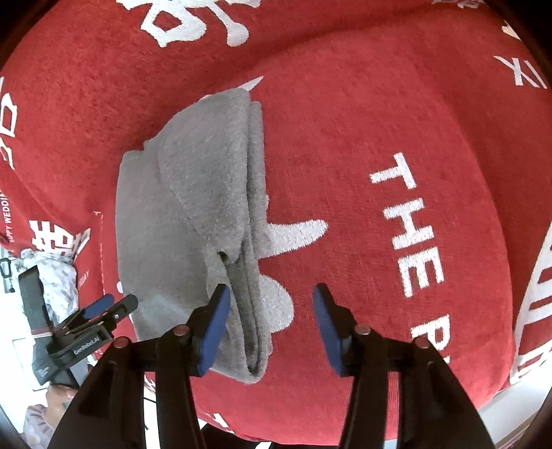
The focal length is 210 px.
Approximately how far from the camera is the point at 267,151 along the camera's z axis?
20.3 cm

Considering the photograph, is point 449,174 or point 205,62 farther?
point 205,62

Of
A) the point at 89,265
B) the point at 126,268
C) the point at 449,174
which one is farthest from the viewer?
the point at 89,265

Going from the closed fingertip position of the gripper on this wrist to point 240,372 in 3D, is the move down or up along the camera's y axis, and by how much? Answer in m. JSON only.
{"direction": "down", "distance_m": 0.070}

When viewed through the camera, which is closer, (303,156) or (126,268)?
(303,156)

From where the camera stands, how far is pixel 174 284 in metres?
0.196

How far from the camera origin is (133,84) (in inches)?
7.83

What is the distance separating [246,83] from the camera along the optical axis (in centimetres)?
23.3

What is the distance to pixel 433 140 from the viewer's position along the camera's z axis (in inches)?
5.07

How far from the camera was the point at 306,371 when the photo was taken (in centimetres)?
16.7

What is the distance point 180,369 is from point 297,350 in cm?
14.2

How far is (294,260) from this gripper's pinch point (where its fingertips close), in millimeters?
56

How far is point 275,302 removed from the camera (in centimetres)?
18.3

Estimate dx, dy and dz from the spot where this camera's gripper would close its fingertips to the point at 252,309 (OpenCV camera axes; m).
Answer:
(-0.014, 0.021, 0.030)

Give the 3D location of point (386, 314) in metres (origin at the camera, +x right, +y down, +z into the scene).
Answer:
(0.090, 0.062, 0.140)

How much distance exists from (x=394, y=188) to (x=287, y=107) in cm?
13.7

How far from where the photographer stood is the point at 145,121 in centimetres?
28.2

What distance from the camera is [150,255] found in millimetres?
218

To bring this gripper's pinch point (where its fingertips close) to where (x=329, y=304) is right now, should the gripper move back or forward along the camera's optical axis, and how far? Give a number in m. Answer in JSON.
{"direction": "back", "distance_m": 0.033}

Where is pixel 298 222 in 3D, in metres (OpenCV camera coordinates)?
(0.025, -0.011, 0.180)

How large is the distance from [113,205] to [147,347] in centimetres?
49.9

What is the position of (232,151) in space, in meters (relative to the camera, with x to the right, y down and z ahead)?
(-0.031, -0.069, 0.165)

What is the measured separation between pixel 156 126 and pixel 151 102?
63 mm

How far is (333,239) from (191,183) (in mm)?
131

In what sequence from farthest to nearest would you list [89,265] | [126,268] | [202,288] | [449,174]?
[89,265] > [126,268] > [202,288] > [449,174]

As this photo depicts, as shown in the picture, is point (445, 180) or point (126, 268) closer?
point (445, 180)

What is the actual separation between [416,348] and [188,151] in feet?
0.741
